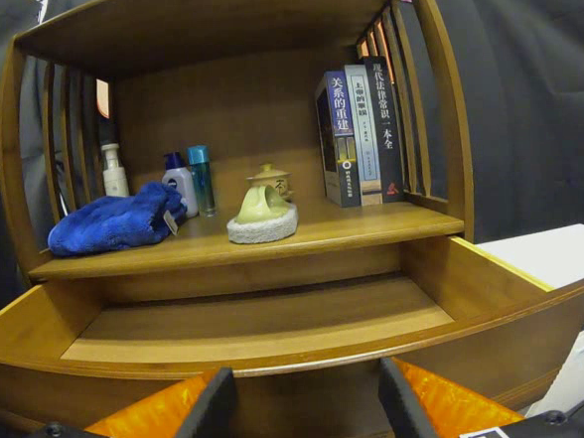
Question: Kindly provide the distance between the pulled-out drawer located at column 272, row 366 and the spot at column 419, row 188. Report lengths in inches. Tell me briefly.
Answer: 16.2 inches or so.

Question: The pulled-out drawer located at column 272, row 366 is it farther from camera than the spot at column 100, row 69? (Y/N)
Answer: N

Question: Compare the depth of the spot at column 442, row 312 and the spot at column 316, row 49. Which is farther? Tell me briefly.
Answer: The spot at column 316, row 49 is deeper.

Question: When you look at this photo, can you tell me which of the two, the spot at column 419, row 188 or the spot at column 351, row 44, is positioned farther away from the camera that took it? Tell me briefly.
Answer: The spot at column 351, row 44 lies farther out.

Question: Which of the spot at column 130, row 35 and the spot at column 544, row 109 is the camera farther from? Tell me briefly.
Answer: The spot at column 544, row 109 is further away.

